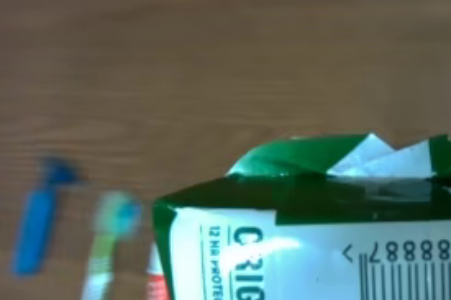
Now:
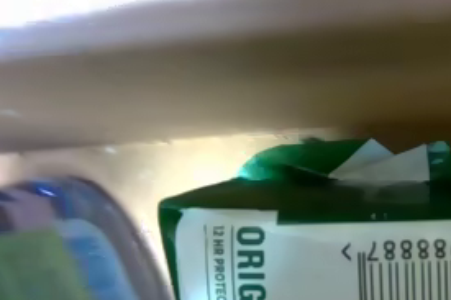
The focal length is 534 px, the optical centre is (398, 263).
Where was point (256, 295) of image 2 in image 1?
moved
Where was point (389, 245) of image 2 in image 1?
moved
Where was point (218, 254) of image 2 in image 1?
moved
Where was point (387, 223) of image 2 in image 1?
moved
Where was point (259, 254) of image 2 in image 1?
moved
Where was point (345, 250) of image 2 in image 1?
moved
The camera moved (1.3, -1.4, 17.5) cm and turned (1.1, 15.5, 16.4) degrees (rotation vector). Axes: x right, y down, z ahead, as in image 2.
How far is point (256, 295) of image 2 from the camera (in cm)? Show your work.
In image 1: it moved, so can't triangulate
Depth by eye ≈ 5.7 cm
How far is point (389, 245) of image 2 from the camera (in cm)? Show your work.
In image 1: it moved, so can't triangulate
Depth by eye ≈ 5.5 cm
